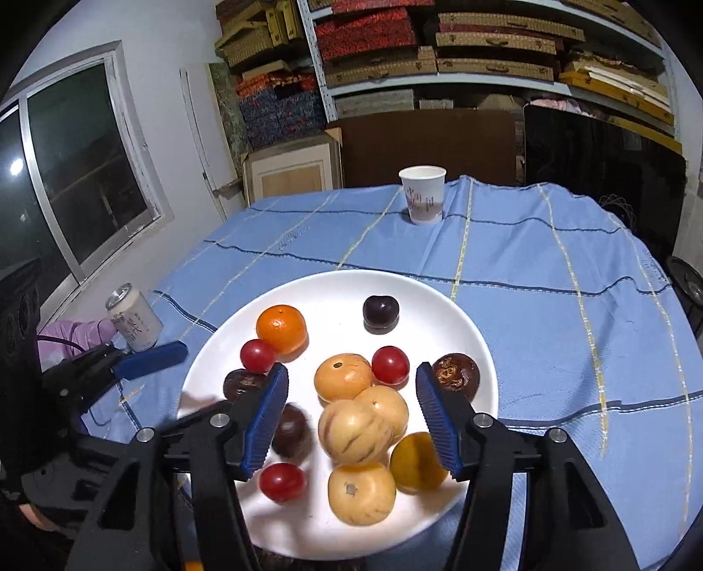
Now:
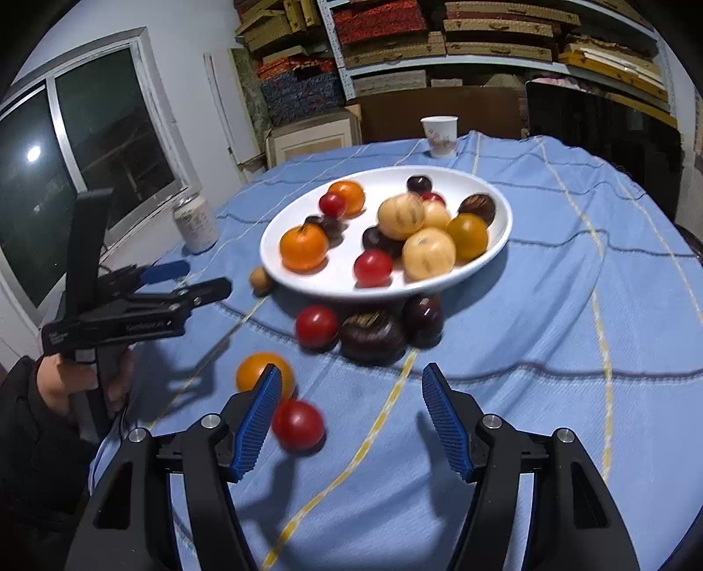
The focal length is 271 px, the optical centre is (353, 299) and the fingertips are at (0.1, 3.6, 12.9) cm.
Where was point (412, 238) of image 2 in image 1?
[340, 480]
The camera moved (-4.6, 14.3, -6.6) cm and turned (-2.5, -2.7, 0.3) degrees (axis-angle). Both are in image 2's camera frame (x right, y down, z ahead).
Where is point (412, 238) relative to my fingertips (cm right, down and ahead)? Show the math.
Match in image 1: (340, 480)
Lens distortion: too large to triangulate
Estimated depth ≈ 20.2 cm
Right of the camera ≈ 4.6 cm
Down from the camera ≈ -4.7 cm
Offset = (right, down, depth) − fingertips = (4.6, -4.7, 20.2) − (0.1, 3.6, 12.9) = (4.5, -8.3, 7.3) cm
Between the fingers? no
